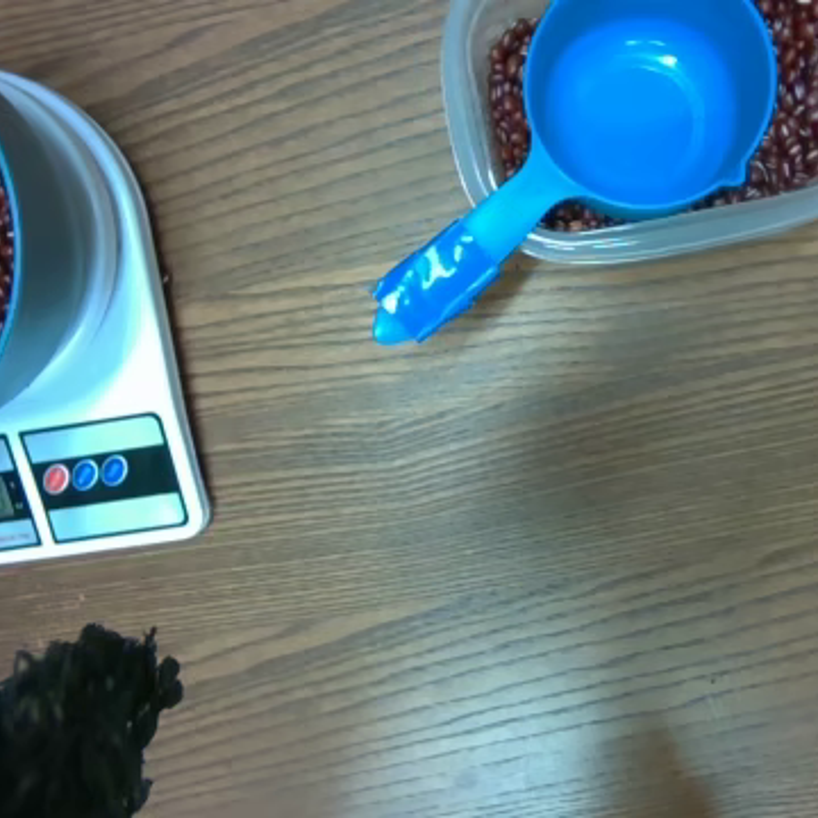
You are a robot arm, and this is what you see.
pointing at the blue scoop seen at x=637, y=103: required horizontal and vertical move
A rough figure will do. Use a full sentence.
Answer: To point right at the blue scoop seen at x=637, y=103, I need to shift 45 millimetres to the right and 59 millimetres up.
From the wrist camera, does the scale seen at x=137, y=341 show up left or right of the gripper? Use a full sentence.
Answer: With respect to the fingers, the scale seen at x=137, y=341 is located on the left.
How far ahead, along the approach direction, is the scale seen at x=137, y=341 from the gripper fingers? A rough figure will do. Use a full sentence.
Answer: The scale seen at x=137, y=341 lies ahead of the gripper tips, along the gripper axis, by 234 millimetres.
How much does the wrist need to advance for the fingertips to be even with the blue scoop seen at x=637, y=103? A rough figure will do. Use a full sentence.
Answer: The remaining forward travel before the fingers are even with the blue scoop seen at x=637, y=103 is 236 millimetres.
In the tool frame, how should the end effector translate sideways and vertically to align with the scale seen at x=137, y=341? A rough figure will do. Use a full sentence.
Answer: In the gripper's frame, pointing the fingers straight at the scale seen at x=137, y=341 calls for a shift of 170 millimetres to the left and 38 millimetres down.
